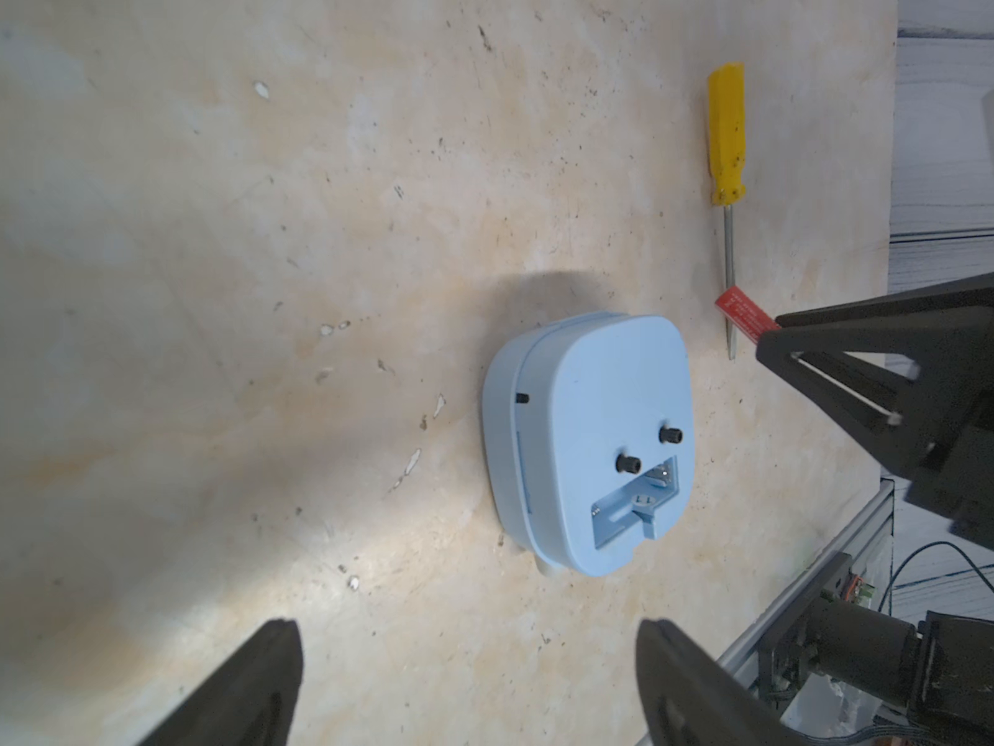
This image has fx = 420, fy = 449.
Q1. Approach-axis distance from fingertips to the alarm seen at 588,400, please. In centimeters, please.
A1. 6.5 cm

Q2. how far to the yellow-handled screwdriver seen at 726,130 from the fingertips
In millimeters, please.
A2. 282 mm

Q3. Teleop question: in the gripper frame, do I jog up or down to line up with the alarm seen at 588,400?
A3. up

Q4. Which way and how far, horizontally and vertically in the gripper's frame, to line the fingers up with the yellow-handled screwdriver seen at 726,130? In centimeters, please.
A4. 15.4 cm to the right, 10.6 cm up

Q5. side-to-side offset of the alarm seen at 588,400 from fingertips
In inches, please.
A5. 1.8 in to the right

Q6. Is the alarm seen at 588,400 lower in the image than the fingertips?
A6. no

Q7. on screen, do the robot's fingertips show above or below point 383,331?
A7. below

